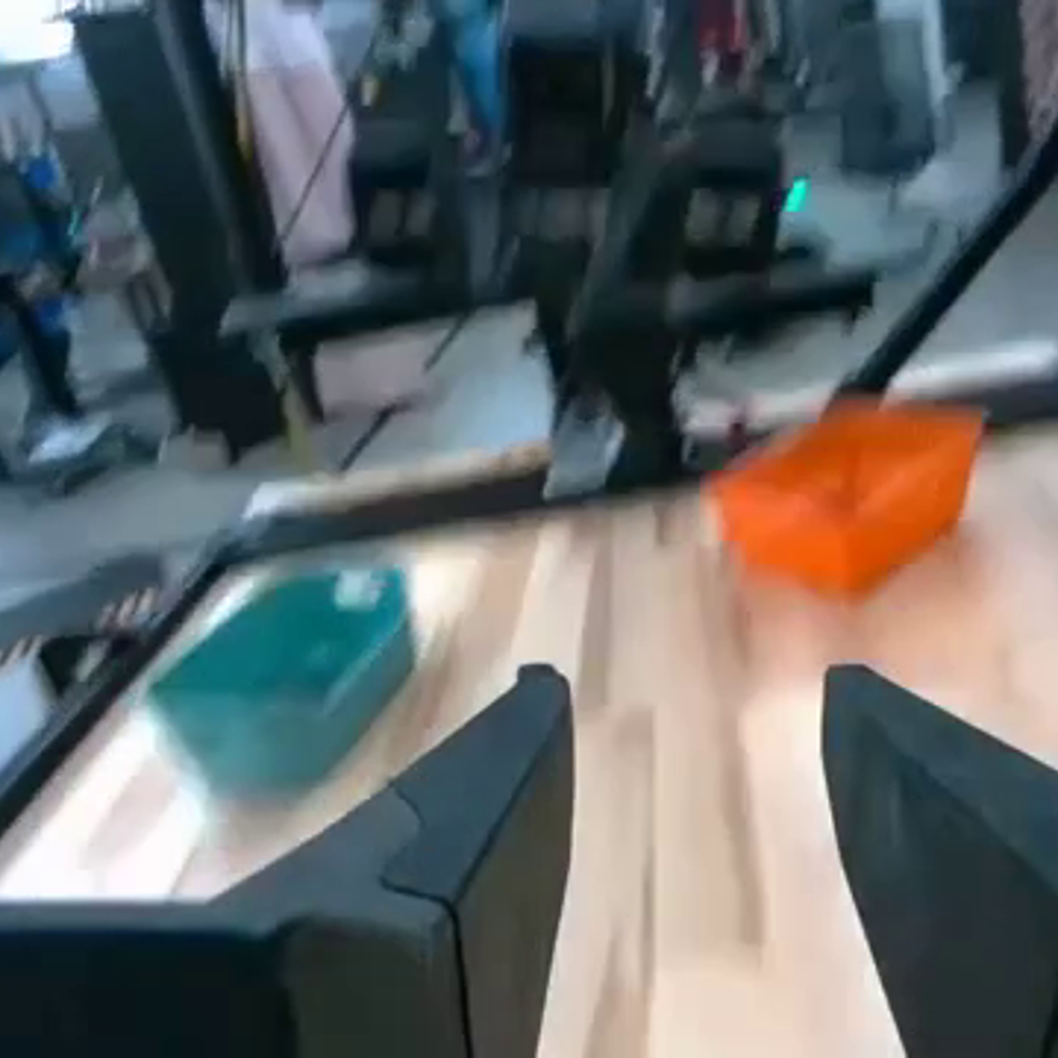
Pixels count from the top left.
the orange basket located at (844, 527) real width ... 17.1 cm
d(the teal basket located at (263, 677), the orange basket located at (844, 527)) ... 36.0 cm
lens-to-teal basket located at (263, 677) distance ... 58.5 cm
the teal basket located at (263, 677) width, estimated ... 15.5 cm
